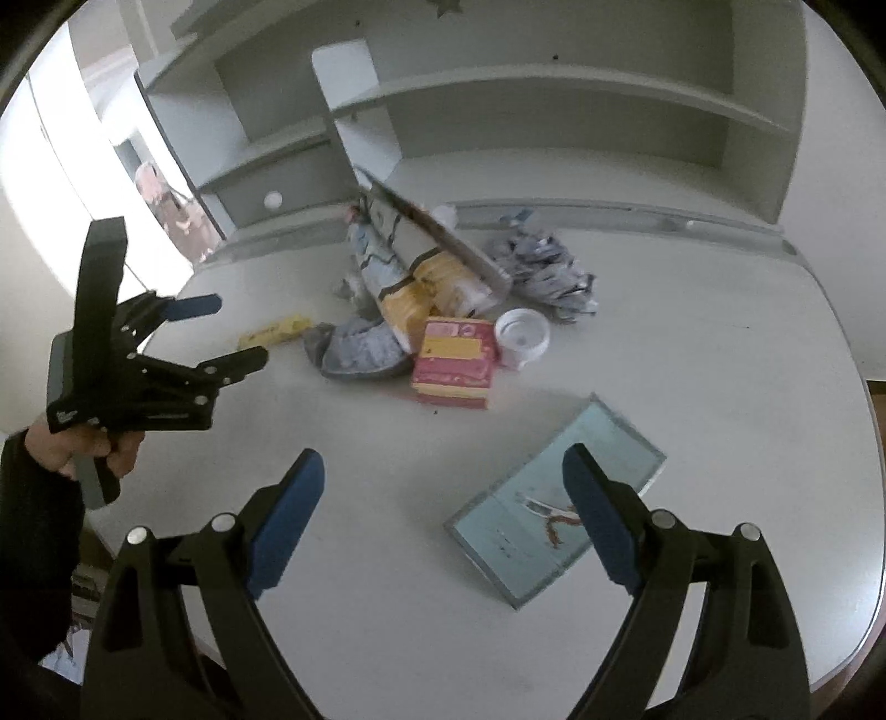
Horizontal move in the image needed to bring the white round lid at (x=524, y=333) to the round-knobbed drawer at (x=272, y=200): left.
The vertical direction in the picture that takes the round-knobbed drawer at (x=272, y=200) to the white round lid at (x=524, y=333) is down.
Judged by distance to the camera, the white round lid at (x=524, y=333) versus the round-knobbed drawer at (x=272, y=200) is closer.
